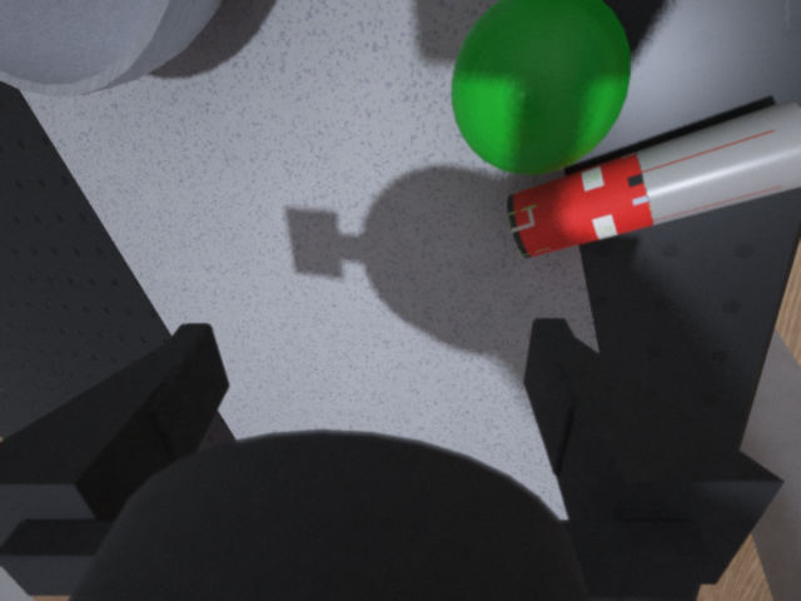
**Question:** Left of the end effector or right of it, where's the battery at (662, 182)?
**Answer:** Right.

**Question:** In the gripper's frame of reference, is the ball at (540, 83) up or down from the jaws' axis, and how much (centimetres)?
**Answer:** Up 5.8 centimetres.

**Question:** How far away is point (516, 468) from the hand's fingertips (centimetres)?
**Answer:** 13.5 centimetres.

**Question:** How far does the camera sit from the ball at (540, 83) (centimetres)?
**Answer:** 9.2 centimetres.

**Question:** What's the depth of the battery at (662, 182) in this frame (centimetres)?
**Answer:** 11.2 centimetres.

